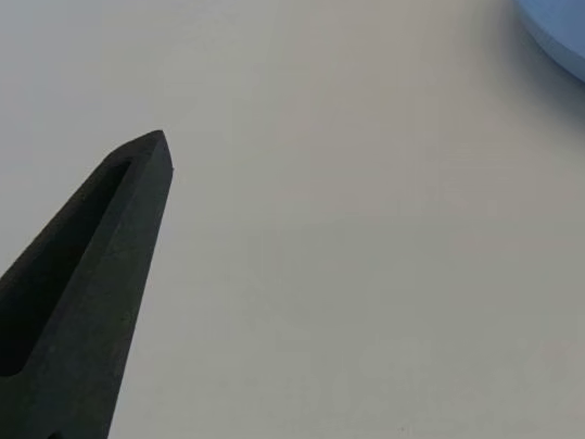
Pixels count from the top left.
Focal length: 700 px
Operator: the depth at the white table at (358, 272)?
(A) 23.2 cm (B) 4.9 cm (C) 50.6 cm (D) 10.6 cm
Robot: (A) 23.2 cm
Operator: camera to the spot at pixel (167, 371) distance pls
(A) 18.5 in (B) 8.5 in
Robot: (B) 8.5 in
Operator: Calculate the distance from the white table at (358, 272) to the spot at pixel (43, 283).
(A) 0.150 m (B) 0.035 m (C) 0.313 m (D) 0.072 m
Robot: (A) 0.150 m
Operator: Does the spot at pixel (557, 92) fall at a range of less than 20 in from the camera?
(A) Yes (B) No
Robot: (A) Yes
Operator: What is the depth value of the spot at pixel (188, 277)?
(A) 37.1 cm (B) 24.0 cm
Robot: (B) 24.0 cm
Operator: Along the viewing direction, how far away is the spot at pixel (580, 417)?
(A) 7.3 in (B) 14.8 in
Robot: (A) 7.3 in
